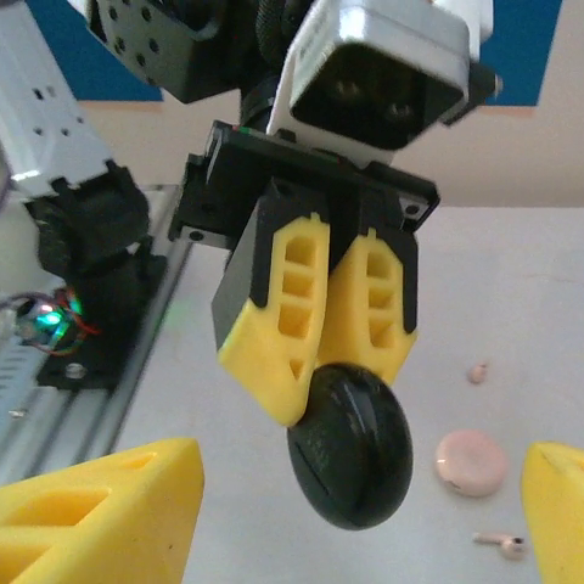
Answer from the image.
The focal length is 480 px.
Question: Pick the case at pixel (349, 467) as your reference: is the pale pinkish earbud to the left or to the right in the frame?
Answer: Right

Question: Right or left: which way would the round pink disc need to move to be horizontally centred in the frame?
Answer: Left

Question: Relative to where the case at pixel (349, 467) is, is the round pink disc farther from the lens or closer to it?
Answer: Farther

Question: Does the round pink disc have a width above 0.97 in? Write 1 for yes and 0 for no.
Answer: 1

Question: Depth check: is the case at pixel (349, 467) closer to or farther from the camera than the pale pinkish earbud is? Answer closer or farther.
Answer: Closer

